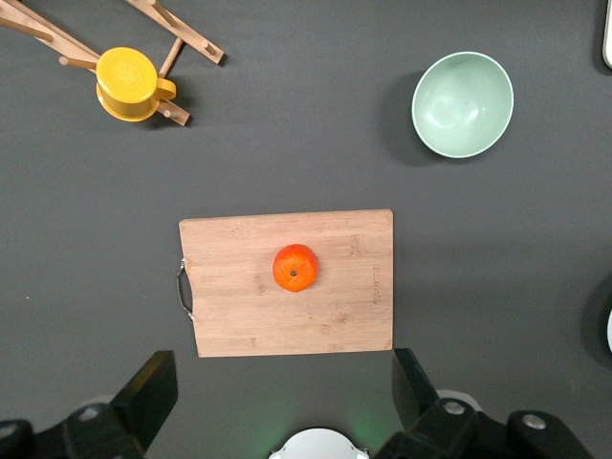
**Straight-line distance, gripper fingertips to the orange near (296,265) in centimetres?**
36.5 cm

